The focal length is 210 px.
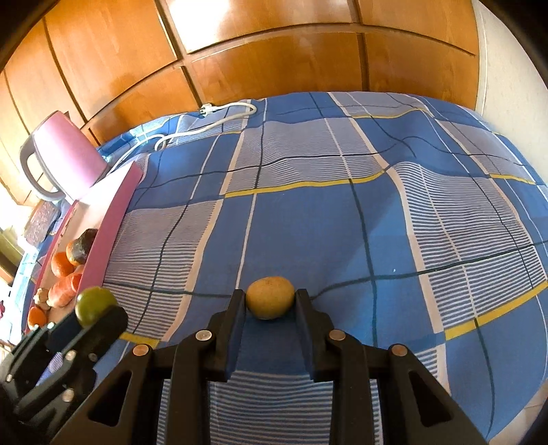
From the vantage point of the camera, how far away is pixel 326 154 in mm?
214

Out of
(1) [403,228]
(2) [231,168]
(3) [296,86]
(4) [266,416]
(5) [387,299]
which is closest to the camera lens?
(4) [266,416]

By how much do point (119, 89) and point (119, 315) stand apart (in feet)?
1.902

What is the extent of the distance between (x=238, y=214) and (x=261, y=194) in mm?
31

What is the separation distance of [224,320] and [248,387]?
0.049 m

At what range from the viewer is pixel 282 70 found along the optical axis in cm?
34.5

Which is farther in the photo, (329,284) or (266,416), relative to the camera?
(329,284)

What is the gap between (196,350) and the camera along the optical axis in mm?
69

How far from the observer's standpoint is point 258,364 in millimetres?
106

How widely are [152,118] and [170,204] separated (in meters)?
0.389

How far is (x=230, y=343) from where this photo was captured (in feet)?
0.255

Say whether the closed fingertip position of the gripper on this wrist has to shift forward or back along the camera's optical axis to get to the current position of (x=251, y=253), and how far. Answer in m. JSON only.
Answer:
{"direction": "forward", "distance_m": 0.027}

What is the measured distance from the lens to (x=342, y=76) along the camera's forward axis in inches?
13.43

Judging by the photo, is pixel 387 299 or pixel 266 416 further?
pixel 387 299

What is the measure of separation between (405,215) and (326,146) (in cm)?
13.0

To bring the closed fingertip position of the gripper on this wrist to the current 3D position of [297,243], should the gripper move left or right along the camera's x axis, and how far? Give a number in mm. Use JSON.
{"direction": "right", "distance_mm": 19}

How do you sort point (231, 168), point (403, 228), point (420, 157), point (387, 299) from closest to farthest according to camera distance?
point (387, 299)
point (403, 228)
point (420, 157)
point (231, 168)

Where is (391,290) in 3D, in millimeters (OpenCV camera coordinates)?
(75, 32, 112)

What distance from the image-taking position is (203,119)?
0.372 m

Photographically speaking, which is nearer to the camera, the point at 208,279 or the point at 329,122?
the point at 208,279

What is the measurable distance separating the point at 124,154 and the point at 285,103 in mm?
388

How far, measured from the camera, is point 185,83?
0.361 m

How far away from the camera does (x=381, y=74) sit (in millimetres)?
315

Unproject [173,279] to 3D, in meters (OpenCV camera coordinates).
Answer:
(-0.079, 0.033, 0.157)

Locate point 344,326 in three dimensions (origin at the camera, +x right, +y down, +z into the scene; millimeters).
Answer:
(43, 50, 108)

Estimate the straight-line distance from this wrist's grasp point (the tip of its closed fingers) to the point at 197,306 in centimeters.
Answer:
5.4

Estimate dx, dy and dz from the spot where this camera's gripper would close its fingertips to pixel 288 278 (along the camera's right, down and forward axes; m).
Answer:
(0.012, -0.011, 0.008)
